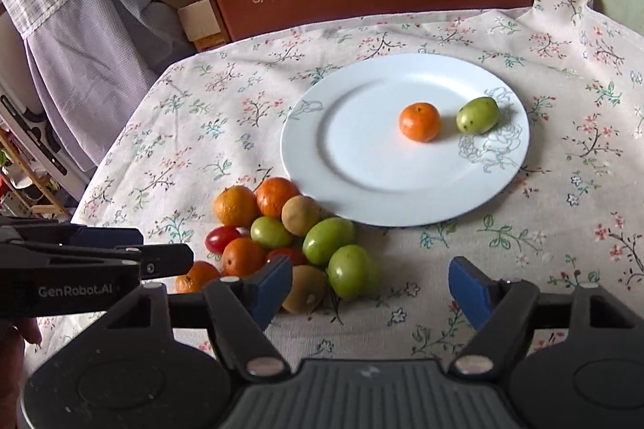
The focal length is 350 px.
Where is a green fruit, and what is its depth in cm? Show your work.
Pixel: (481, 115)
Endpoints: (470, 101), (485, 132)
Size in pixels = √((485 − 470)² + (132 − 101)²) = 34 px
Real size ≈ 2.6 cm
Distance from the camera = focal length × real size ÷ size in pixels = 350 × 2.6 ÷ 34 = 26.8 cm
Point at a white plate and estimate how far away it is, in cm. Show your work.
Pixel: (346, 154)
Endpoints: (281, 148), (529, 132)
Size in pixels = √((529 − 281)² + (148 − 132)²) = 249 px
Real size ≈ 19.9 cm
Distance from the camera = focal length × real size ÷ size in pixels = 350 × 19.9 ÷ 249 = 28.0 cm
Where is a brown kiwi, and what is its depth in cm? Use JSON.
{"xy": [308, 280], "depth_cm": 19.8}
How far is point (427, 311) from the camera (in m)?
0.193
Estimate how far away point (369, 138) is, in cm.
29.1
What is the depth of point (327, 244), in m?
0.212
